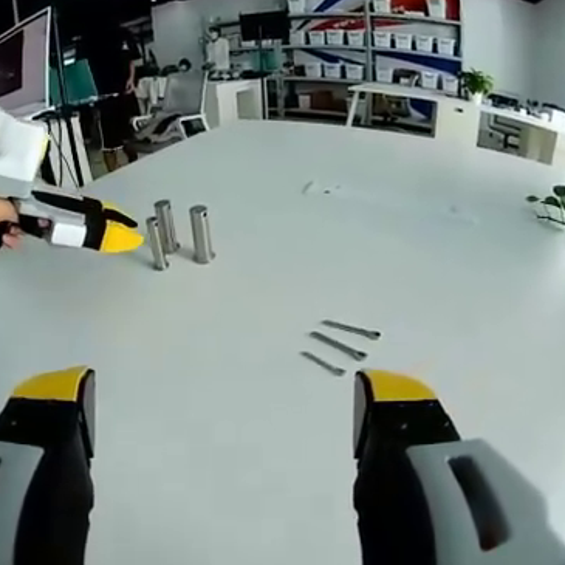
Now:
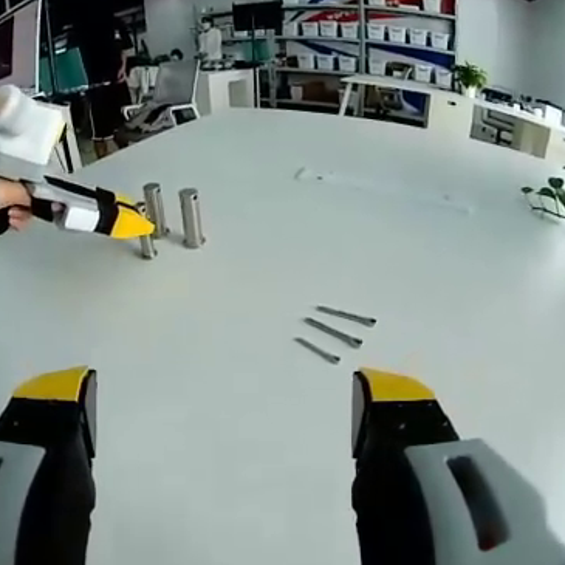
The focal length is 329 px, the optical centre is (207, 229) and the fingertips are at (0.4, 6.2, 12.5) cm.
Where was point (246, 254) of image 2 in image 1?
[254, 269]
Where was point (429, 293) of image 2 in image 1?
[434, 304]
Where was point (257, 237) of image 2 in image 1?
[265, 252]
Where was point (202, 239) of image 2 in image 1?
[211, 254]
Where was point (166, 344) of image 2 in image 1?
[174, 355]
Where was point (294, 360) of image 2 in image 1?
[299, 373]
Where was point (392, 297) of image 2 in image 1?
[397, 309]
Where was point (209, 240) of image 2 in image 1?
[219, 256]
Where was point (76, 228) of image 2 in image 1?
[63, 243]
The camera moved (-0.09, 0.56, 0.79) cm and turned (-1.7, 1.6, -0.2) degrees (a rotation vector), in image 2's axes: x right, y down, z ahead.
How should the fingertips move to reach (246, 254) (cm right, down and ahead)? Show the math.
Match in image 1: (254, 269)
Lens distortion: small
With the camera's turn undone = (254, 269) rotated by (1.7, -1.6, 0.2) degrees = (244, 259)
Parallax in y = 259 - 254 = 5 px, too small to triangulate
Depth by eye: about 35.0 cm
Right of the camera = (x - centre x) * depth / focal length = (246 - 207) * 35.0 / 329 = 4.1 cm
Down from the camera = (y - centre y) * depth / focal length = (254 - 229) * 35.0 / 329 = 2.7 cm
From the fingertips = (right, down, depth) - fingertips = (4.1, 2.7, 35.0) - (0.4, 6.2, 12.5) = (3.7, -3.5, 22.5) cm
Between the fingers? no
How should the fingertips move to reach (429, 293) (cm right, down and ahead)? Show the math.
Match in image 1: (434, 304)
Lens distortion: too large to triangulate
Depth by eye: about 26.1 cm
Right of the camera: about 21.5 cm
Down from the camera: about 6.2 cm
From the fingertips = (right, down, depth) - fingertips = (21.5, 6.2, 26.1) - (0.4, 6.2, 12.5) = (21.1, 0.0, 13.6) cm
Between the fingers? no
